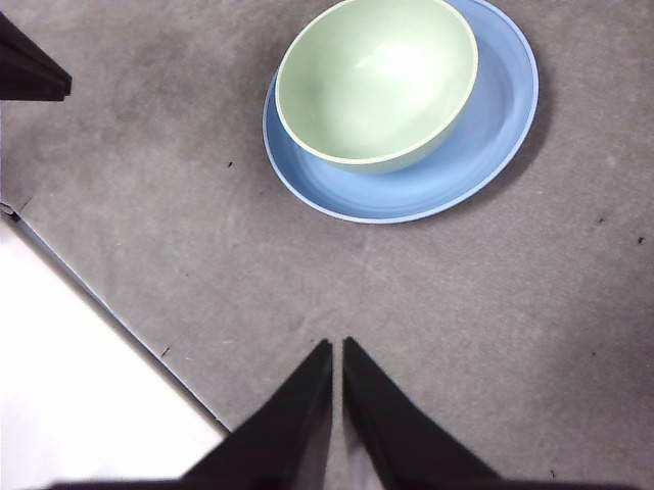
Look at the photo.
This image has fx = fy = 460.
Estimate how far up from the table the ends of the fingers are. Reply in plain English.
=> The tool tip's height over the table is 0.185 m.
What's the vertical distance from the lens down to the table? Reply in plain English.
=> The lens's height over the table is 0.306 m.
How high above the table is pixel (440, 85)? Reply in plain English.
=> Measured up from the table, pixel (440, 85) is at 0.022 m.
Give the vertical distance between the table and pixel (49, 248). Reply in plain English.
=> Measured up from the table, pixel (49, 248) is at 0.000 m.
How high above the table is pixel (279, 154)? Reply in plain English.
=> Pixel (279, 154) is 0.020 m above the table.
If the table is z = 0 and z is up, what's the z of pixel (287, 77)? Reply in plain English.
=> Pixel (287, 77) is 0.051 m above the table.
